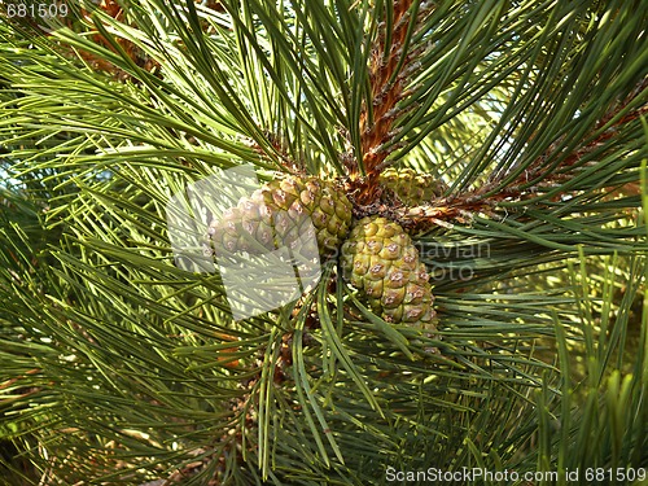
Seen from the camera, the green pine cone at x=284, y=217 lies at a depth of forty-seven centimetres.
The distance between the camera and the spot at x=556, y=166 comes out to forty-nine centimetres.
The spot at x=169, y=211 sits fifty-five centimetres from the camera.
